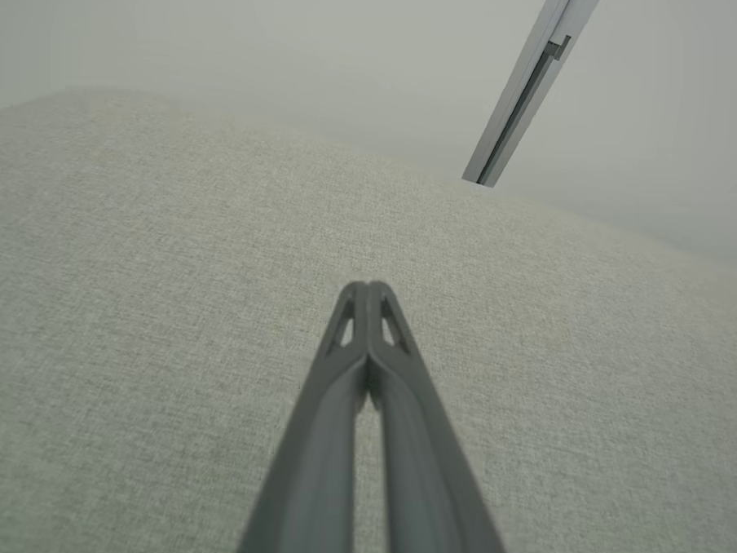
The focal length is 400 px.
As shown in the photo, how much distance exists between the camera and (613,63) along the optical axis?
1.871ft

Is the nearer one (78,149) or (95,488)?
(95,488)

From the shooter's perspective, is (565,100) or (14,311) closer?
(14,311)

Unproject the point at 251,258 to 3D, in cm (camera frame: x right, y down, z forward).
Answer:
(-7.0, -1.1, 23.9)

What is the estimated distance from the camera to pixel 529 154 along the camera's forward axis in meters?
0.679

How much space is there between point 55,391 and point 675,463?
0.301m

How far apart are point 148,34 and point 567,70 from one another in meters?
0.665

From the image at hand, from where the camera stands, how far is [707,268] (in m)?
0.418

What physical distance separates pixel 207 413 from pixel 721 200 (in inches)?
34.64

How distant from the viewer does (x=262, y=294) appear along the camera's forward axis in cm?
22.2

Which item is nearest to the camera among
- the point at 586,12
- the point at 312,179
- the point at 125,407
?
the point at 125,407

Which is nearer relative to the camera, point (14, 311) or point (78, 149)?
point (14, 311)

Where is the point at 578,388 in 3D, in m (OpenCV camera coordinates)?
(0.121, 0.065, 0.228)

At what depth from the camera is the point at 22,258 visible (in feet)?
0.664

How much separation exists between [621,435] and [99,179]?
354mm

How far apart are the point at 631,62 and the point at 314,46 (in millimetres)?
480

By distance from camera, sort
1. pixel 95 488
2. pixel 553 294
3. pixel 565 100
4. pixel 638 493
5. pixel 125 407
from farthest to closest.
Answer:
1. pixel 565 100
2. pixel 553 294
3. pixel 638 493
4. pixel 125 407
5. pixel 95 488

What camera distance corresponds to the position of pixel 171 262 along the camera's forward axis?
223 mm

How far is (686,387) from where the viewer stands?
0.251 m

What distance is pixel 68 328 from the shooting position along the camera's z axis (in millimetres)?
181

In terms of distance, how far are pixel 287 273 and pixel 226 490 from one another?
0.118m

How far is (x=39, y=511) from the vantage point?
136 mm

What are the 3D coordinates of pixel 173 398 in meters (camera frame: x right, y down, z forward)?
(-0.083, 0.052, 0.172)
